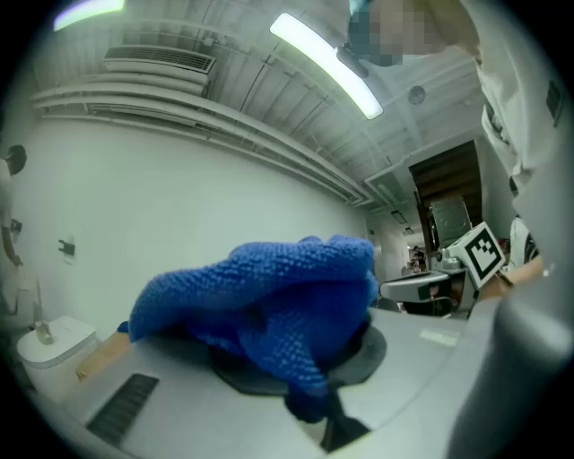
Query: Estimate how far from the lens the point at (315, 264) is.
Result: 6 cm
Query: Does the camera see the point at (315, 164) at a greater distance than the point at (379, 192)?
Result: nope
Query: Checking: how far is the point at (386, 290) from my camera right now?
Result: 18 cm
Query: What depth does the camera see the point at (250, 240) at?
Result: 142 cm
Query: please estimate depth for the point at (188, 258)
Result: 104 cm
